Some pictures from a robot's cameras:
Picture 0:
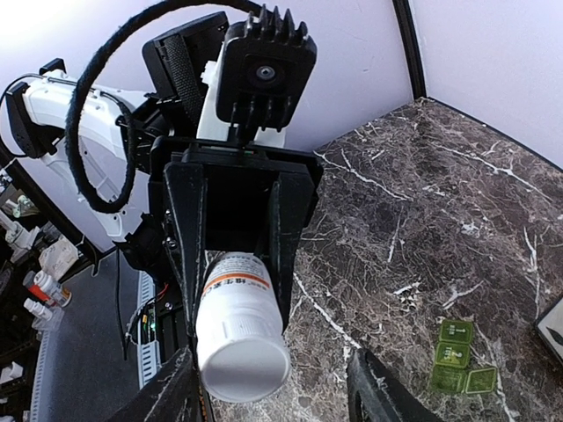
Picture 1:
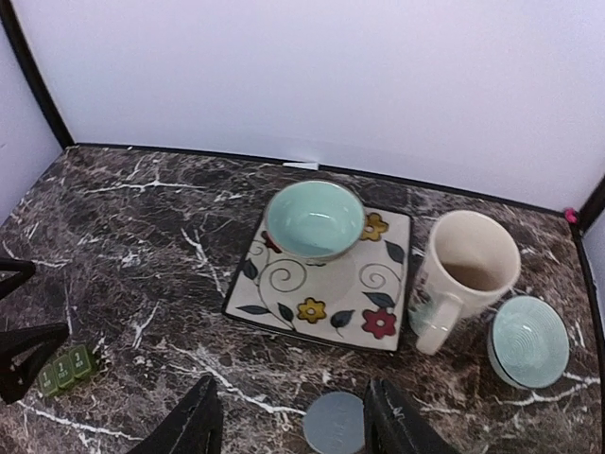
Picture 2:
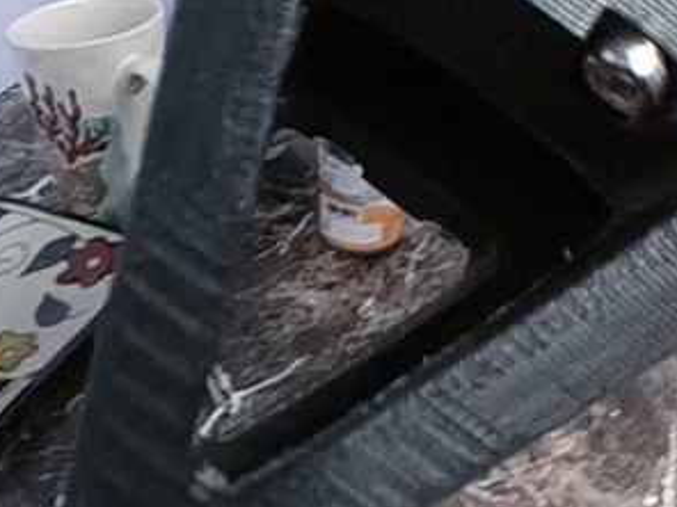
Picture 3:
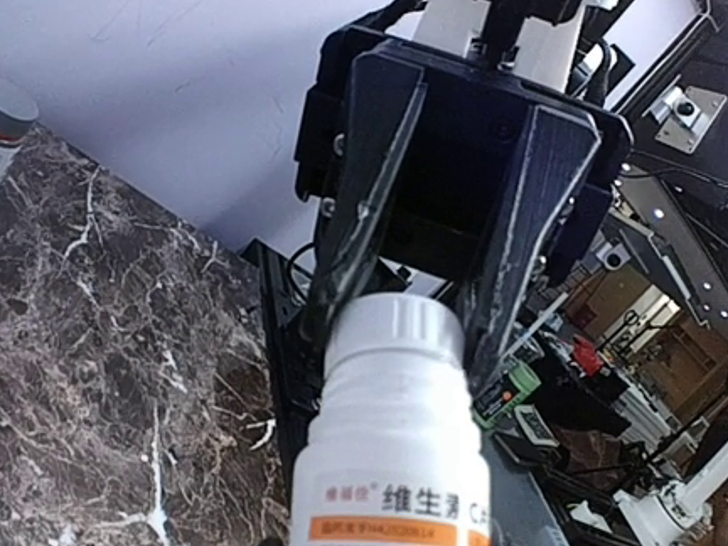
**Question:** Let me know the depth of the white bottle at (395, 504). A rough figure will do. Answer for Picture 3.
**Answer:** around 3 inches

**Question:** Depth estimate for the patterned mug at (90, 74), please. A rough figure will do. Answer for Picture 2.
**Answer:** around 16 inches

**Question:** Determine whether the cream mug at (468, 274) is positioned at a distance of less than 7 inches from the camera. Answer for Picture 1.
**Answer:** no

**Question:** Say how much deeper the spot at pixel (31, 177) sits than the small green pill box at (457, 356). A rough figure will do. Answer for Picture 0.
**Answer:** around 12 inches

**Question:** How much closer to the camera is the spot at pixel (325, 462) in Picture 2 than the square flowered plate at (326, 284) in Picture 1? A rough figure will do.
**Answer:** 13 inches

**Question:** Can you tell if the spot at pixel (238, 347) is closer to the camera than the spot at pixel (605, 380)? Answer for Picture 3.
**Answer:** yes

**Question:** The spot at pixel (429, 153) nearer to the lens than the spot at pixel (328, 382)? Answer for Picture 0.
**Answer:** no

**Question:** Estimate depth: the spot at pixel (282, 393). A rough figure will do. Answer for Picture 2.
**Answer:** around 15 inches

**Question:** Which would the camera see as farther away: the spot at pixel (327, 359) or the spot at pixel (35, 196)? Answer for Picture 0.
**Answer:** the spot at pixel (35, 196)

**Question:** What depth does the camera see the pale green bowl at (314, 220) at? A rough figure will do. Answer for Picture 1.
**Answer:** around 16 inches

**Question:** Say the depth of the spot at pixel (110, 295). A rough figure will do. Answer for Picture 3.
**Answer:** around 18 inches

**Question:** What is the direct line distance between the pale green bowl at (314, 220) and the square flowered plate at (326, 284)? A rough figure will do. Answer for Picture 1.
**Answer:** around 3 inches

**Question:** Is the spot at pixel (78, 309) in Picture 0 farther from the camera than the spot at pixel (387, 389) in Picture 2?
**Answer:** yes

